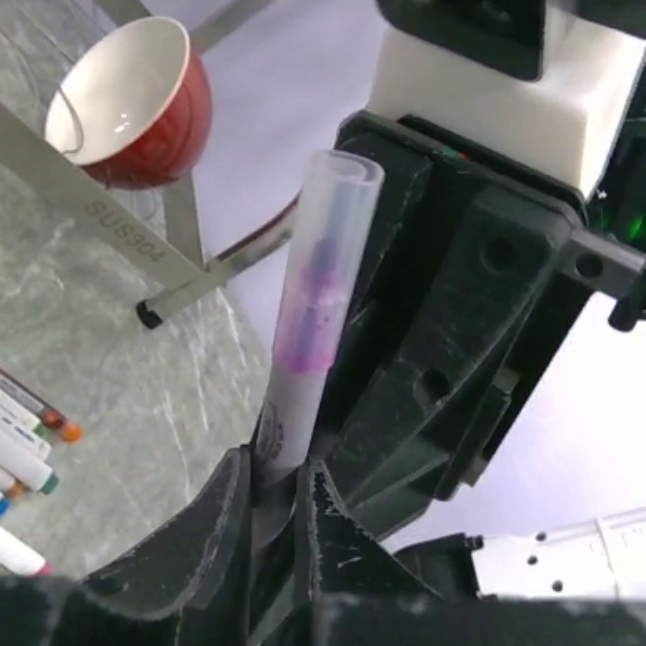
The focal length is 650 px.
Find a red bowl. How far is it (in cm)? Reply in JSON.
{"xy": [135, 104], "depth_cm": 44.5}
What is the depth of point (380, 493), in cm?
16.9
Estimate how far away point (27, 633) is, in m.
0.034
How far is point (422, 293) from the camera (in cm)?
16.1
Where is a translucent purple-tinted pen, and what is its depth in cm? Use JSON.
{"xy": [317, 307], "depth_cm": 11.7}
